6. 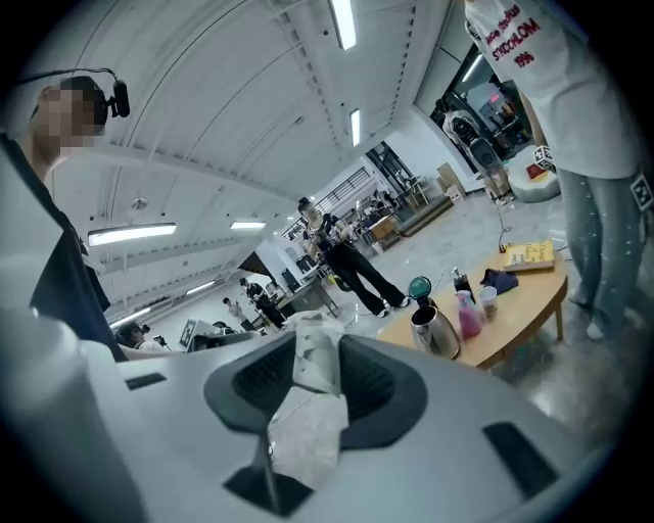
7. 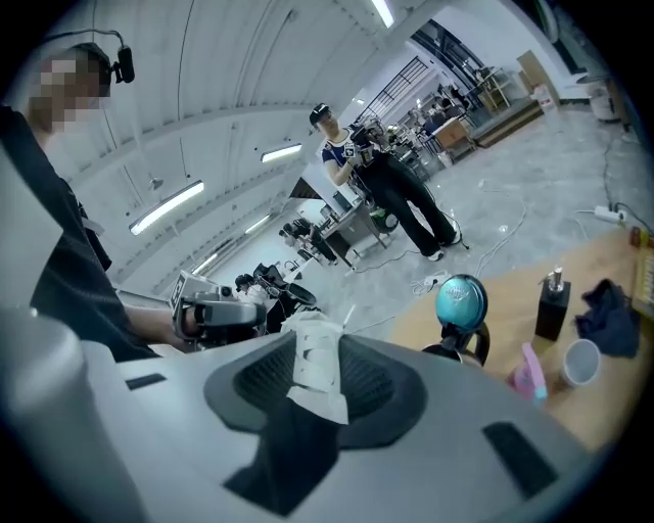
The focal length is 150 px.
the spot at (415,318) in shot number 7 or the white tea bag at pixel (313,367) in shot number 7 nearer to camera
white tea bag at pixel (313,367) in shot number 7

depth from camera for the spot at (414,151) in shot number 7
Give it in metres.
2.80

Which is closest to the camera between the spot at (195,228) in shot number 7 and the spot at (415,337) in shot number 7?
spot at (415,337) in shot number 7

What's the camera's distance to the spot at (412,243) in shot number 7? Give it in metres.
1.71

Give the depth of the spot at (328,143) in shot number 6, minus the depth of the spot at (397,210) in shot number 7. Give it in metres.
1.66

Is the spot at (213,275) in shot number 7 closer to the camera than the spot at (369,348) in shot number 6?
no

